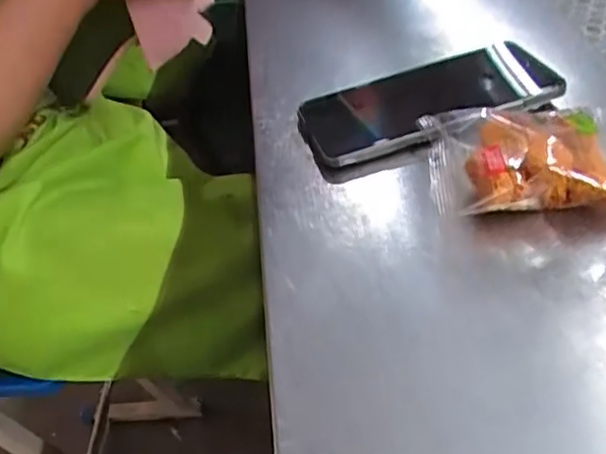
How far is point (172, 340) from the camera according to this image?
572 mm

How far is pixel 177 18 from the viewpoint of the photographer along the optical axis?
609mm

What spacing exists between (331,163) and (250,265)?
0.586 feet

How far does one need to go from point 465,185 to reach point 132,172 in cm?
37.7

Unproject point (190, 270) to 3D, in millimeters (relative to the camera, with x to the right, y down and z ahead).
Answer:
(-101, 39, 561)

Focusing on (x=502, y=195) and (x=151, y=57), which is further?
(x=151, y=57)

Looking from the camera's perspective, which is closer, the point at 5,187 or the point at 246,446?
the point at 5,187

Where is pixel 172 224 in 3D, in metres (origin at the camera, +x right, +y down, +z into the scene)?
(-0.117, -0.002, 0.561)

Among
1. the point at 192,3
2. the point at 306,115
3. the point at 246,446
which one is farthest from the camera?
the point at 246,446

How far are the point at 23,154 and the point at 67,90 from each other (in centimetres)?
19.4

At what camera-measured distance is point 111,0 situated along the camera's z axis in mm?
519

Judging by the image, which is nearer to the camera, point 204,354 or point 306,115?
point 306,115

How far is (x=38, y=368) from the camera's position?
55.4 cm

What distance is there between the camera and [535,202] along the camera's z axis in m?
0.334

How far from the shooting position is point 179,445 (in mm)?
1136

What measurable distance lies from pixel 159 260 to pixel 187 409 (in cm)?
72.6

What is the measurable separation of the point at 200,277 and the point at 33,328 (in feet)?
0.482

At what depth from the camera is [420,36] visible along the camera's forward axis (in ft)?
3.015

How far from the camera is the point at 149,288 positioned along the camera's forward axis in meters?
0.538

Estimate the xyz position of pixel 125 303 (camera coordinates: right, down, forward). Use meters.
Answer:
(-0.153, 0.066, 0.535)

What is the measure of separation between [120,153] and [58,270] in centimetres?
15.8

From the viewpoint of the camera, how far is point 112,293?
538 mm

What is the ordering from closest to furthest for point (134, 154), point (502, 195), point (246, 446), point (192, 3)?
point (502, 195)
point (192, 3)
point (134, 154)
point (246, 446)
